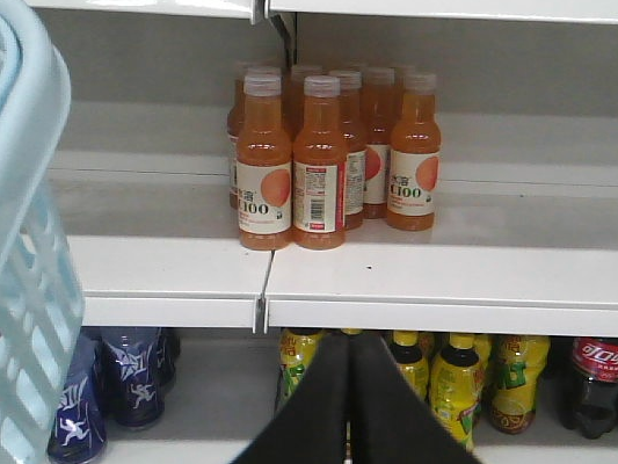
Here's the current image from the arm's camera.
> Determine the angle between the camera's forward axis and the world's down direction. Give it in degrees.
Roughly 65 deg.
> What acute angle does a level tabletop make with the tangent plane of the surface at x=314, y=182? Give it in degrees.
Roughly 89 deg.
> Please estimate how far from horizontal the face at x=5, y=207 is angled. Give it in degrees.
Roughly 86 deg.
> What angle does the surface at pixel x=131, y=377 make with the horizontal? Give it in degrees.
Roughly 89 deg.
